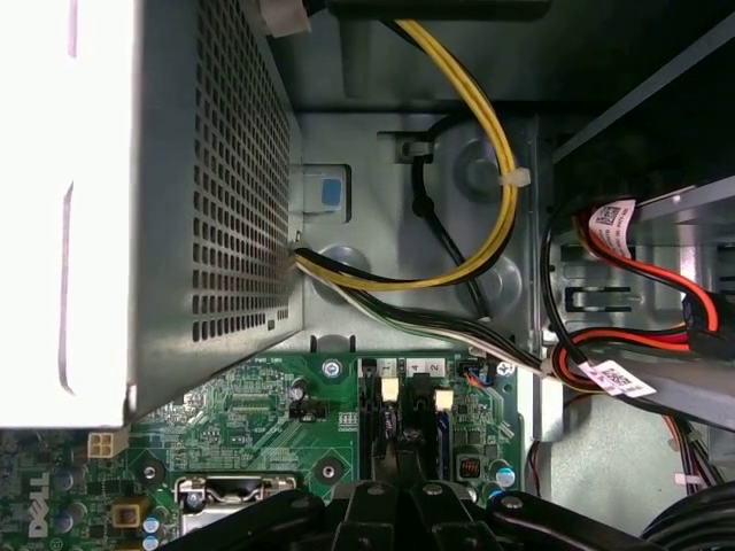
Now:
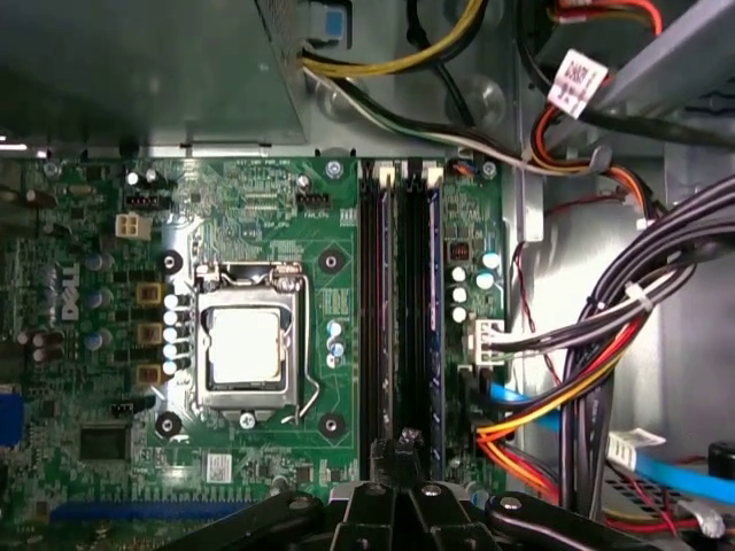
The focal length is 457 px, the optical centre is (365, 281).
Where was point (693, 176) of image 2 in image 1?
out of view
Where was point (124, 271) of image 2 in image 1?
[99, 481]
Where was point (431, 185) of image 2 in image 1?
[439, 408]
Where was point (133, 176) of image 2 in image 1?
hidden
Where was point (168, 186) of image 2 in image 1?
hidden
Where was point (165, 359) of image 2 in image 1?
out of view
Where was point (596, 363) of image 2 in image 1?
out of view
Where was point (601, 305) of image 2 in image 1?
out of view
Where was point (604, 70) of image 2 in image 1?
[651, 391]
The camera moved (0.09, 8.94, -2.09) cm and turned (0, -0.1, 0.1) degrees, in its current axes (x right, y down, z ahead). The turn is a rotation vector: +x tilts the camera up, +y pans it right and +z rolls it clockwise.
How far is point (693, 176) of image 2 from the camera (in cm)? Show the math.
Match in image 1: out of view, so can't triangulate
Estimated depth ≈ 17.1 cm
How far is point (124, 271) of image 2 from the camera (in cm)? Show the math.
Match in image 1: (99, 481)
Lens distortion: small
With the camera's turn undone = (99, 481) rotated by (0, 0.1, -0.1) degrees = (100, 481)
Disparity in y = 481 − 271 = 210 px
Pixels from centre = 481 − 281 = 200 px
Depth = (focal length × move down − pixels from centre × move ahead) ÷ disparity = (457 × 8.94 − 200 × (-2.09)) ÷ 210 = (4085.58 − (-418)) ÷ 210 = 4503.58 ÷ 210 = 21.4 cm
